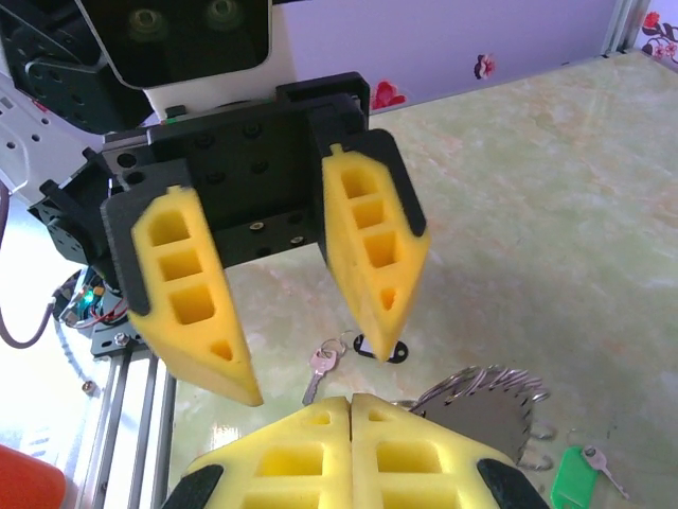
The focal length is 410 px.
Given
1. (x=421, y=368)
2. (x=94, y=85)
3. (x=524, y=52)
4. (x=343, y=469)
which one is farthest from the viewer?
(x=524, y=52)

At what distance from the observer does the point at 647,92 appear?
558mm

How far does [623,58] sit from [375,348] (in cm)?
73.4

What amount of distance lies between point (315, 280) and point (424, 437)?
363 millimetres

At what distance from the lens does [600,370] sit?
325 mm

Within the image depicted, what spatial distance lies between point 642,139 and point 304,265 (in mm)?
437

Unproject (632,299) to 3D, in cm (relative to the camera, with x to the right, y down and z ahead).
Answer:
(25.7, 3.9, 36.0)

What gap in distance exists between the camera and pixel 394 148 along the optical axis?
13.8 cm

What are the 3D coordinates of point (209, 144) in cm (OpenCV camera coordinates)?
(-4.5, -3.7, 13.9)

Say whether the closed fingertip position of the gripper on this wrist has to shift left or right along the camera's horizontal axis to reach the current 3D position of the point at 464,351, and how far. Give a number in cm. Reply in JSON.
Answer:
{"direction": "right", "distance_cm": 10.3}

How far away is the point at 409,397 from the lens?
1.101 feet

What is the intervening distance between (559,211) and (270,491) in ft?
1.516

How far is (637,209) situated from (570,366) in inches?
8.21

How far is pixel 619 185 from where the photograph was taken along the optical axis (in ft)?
1.489

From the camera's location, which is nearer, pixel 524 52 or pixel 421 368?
pixel 421 368

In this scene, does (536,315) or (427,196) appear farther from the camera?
(427,196)

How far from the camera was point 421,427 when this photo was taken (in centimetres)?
7.4

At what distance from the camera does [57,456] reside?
13.71 inches

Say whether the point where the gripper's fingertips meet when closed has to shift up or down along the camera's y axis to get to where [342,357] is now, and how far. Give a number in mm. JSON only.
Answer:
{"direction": "down", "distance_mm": 55}

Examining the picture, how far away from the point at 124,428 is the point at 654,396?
16.90 inches

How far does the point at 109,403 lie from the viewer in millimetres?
374

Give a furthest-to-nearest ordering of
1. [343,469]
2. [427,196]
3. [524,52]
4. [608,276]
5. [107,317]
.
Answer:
[524,52] → [427,196] → [107,317] → [608,276] → [343,469]

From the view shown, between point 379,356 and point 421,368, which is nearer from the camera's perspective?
point 379,356

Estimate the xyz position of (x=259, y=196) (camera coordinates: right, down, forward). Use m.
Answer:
(-0.032, -0.023, 0.160)

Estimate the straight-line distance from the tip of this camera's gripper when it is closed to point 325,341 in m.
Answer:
0.287

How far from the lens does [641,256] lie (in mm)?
389

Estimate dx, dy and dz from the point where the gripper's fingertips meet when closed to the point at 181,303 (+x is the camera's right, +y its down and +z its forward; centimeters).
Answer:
(-4.6, -2.3, 2.0)
